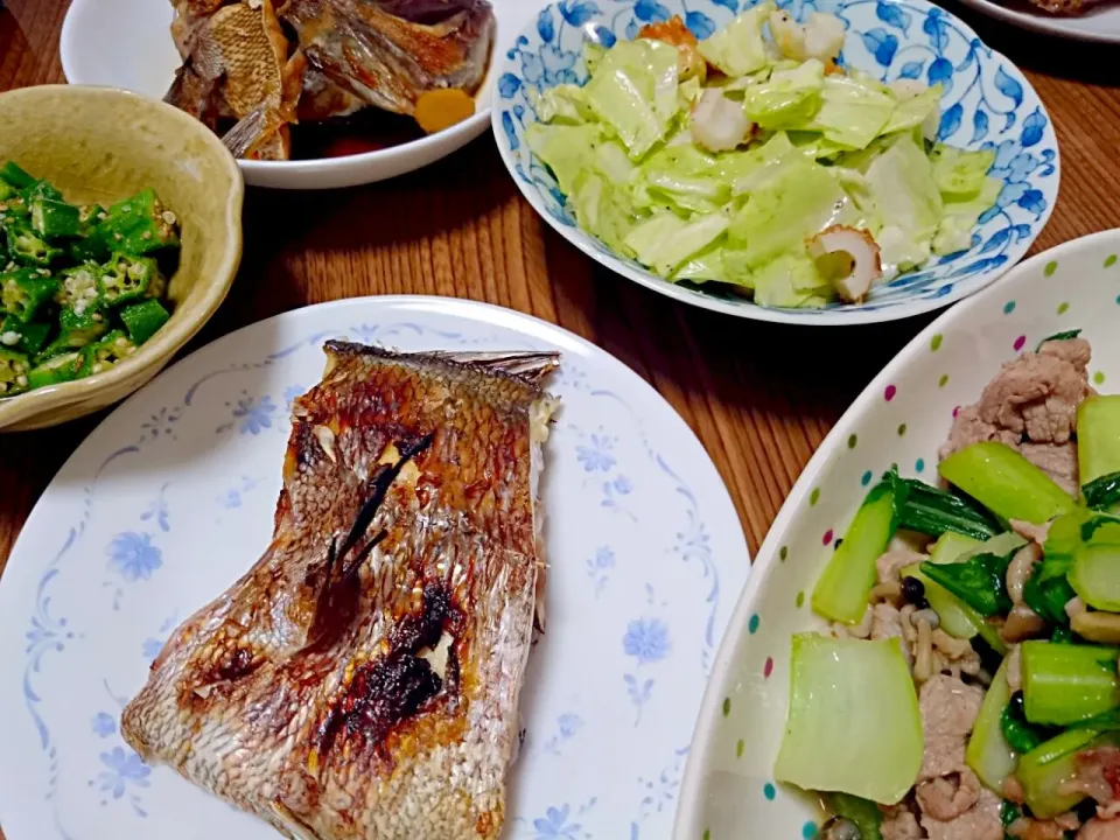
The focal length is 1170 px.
> If I'm looking through this camera, how far away is pixel (1100, 673)? In millimetres, please.
Somewhere near 323 mm.
> If I'm looking through this camera, how far away is the cabbage salad @ (758, 160)? In millimetres, please.
Somewhere near 476 mm.
> If I'm looking through this camera, how far away is pixel (432, 590)? In millimetres, please.
Somewhere near 373 mm.
> If I'm looking through this camera, how far away is the bok choy stem @ (856, 559)? In millimetres, please.
Somewhere near 359 mm.
> If I'm looking through this camera, how far away is pixel (715, 79)? In millimetres, please.
Somewhere near 510 mm.
> If I'm looking through this camera, how far away is pixel (440, 217)? In millimetres, please.
Somewhere near 511 mm.
> how far away is pixel (715, 79) from pixel (440, 217)
In millimetres, please.
I get 134 mm.
